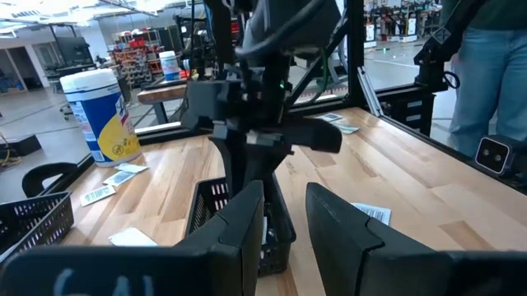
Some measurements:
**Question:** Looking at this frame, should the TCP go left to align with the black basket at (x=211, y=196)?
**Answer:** Yes

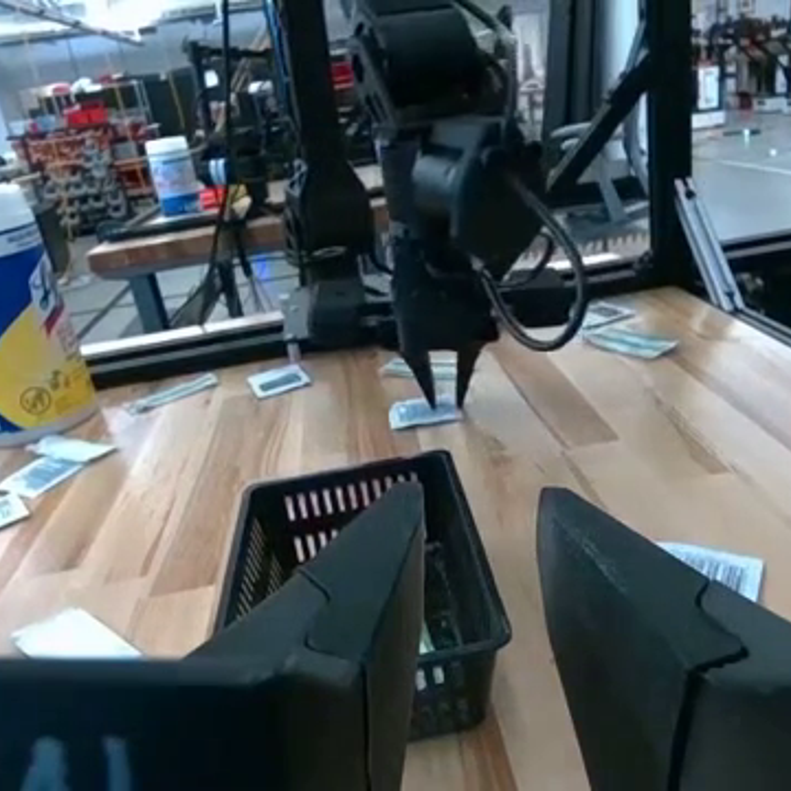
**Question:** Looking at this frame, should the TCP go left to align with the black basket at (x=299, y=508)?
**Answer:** Yes

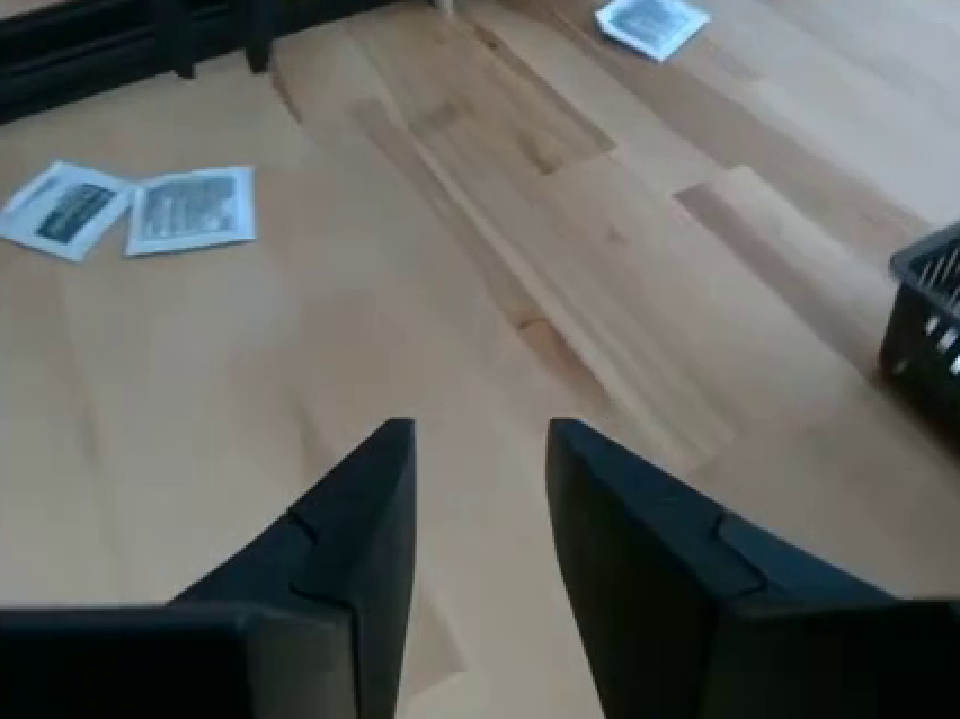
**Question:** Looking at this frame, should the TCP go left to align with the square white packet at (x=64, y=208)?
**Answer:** Yes

